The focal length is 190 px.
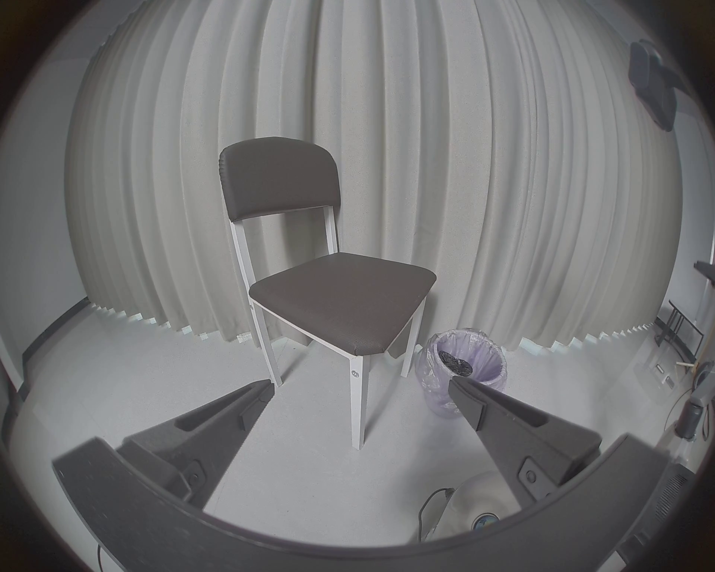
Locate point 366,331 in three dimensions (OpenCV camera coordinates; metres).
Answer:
(0.015, 0.069, 0.301)

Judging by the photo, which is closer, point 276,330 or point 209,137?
point 209,137

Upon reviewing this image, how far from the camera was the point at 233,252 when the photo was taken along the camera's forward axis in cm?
62.5

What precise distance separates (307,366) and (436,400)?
0.515 metres

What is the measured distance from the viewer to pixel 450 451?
43.3cm

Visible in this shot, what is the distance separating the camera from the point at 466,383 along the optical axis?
0.078 meters

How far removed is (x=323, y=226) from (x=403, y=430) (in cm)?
75.1

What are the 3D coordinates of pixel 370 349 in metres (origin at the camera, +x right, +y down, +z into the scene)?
(0.021, 0.093, 0.281)

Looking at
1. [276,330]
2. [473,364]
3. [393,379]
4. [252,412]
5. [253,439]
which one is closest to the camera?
[252,412]

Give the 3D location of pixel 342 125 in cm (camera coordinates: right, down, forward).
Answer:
(-4.7, -51.8, 50.4)

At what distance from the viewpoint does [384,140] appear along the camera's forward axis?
1.740 ft

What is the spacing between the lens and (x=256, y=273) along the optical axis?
0.723 metres

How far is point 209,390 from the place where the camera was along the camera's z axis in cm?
59.8

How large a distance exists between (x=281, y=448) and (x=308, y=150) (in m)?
0.898

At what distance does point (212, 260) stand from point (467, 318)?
1.102 m

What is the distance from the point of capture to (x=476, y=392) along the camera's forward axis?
0.226 feet

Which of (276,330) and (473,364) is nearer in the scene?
(473,364)

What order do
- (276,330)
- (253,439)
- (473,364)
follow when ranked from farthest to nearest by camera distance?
1. (276,330)
2. (473,364)
3. (253,439)

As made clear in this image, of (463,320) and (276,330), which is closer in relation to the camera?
(463,320)

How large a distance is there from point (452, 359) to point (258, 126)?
3.266 ft

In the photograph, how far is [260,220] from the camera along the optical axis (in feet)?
2.149

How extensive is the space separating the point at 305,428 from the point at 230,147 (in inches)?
31.73

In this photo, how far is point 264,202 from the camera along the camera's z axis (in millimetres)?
429
